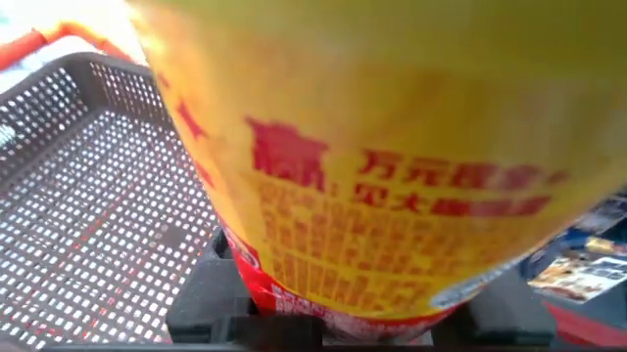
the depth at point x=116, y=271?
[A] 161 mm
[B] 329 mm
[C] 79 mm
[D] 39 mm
B

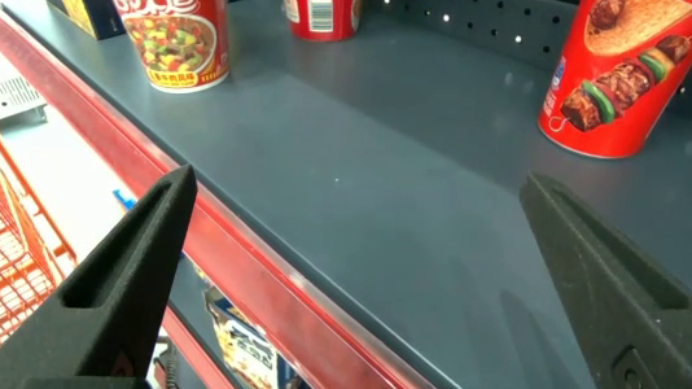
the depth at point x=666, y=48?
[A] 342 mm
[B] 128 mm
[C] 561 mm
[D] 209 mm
D

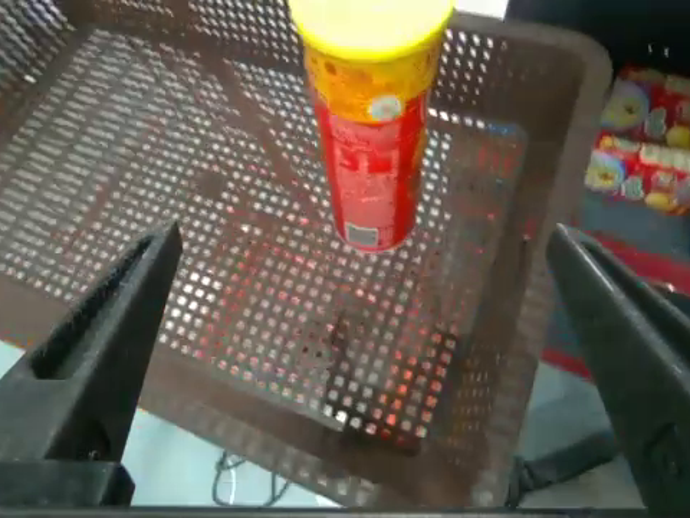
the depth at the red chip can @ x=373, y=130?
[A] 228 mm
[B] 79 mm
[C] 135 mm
A

